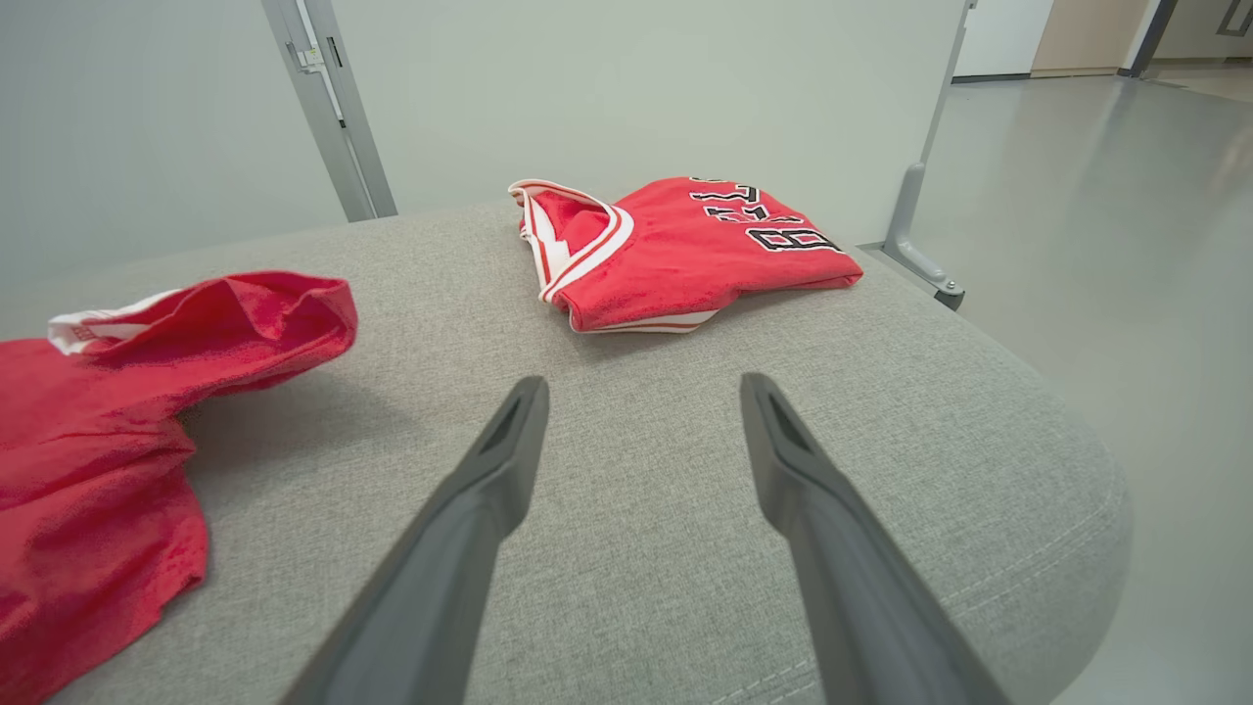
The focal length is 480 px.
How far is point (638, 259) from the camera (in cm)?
28.6
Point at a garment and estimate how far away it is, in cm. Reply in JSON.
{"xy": [646, 260], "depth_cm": 28.7}
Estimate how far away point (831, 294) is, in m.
0.330
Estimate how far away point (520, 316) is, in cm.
30.3
